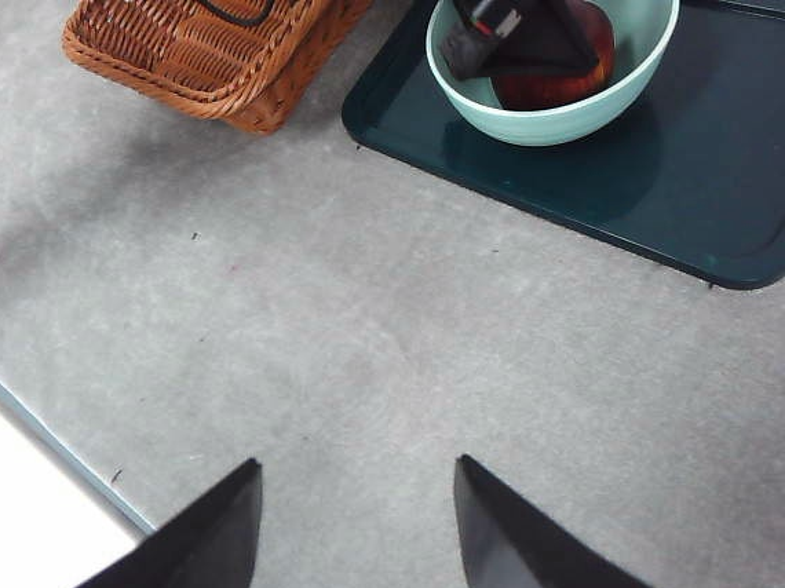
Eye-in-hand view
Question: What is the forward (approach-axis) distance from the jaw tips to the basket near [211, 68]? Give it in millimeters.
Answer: 392 millimeters

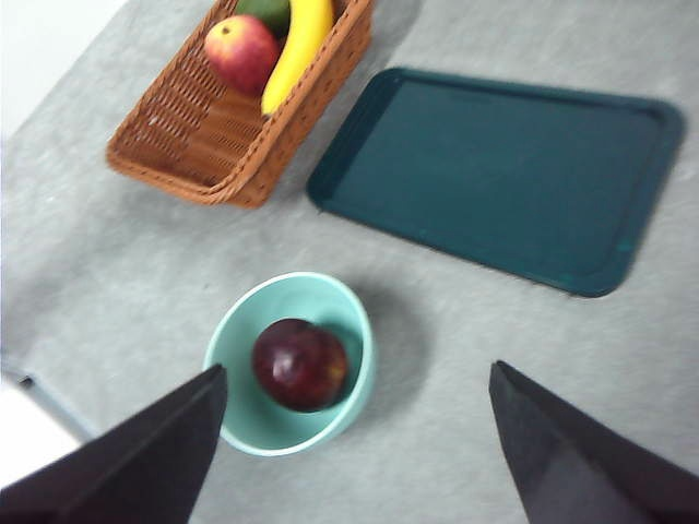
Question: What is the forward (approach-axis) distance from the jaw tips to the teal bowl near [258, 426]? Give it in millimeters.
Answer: 160 millimeters

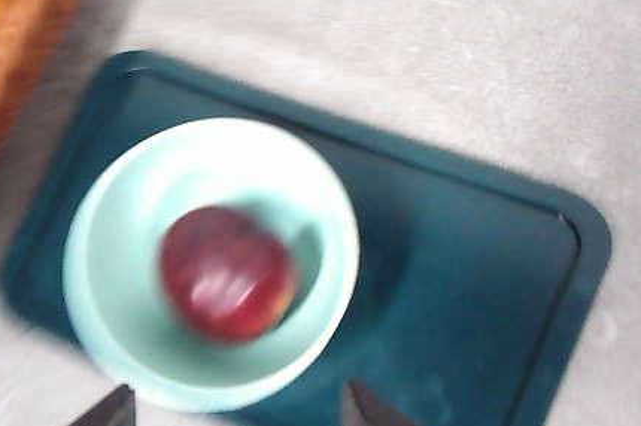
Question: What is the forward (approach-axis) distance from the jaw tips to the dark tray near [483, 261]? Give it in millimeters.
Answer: 178 millimeters

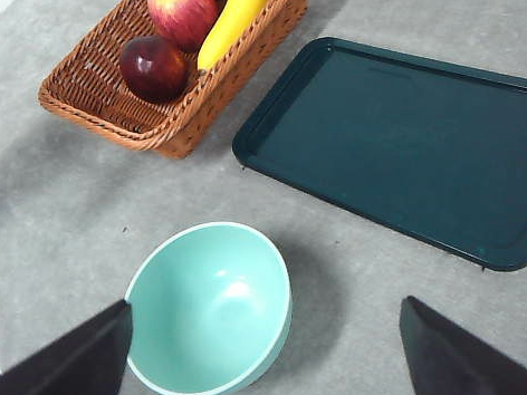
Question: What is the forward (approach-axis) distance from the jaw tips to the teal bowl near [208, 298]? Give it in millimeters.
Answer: 226 millimeters

